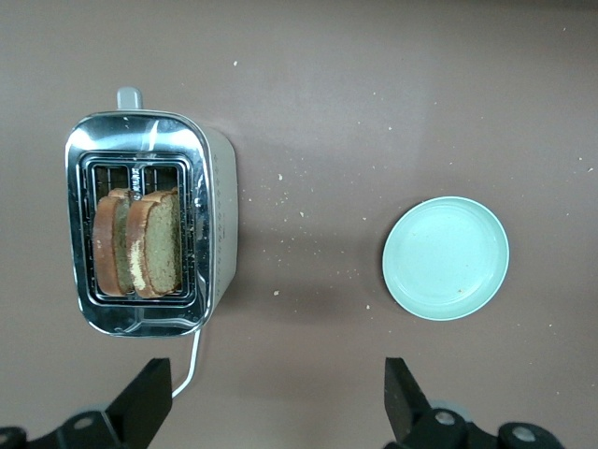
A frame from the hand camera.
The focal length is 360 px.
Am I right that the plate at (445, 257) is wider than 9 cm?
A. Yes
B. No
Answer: A. Yes
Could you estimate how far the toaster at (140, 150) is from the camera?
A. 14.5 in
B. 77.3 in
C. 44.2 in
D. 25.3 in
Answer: A. 14.5 in
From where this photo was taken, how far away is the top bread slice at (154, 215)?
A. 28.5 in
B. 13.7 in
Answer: B. 13.7 in
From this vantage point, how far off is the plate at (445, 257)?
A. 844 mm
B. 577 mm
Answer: B. 577 mm
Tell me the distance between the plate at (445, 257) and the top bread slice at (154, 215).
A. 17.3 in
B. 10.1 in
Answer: A. 17.3 in
